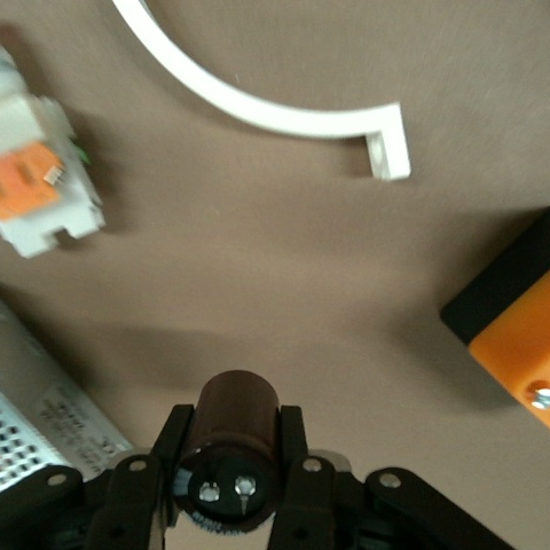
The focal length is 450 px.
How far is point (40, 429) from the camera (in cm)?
17.2
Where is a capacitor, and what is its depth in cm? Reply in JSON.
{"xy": [228, 474], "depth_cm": 11.7}
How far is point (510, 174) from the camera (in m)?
0.178
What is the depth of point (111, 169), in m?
0.173
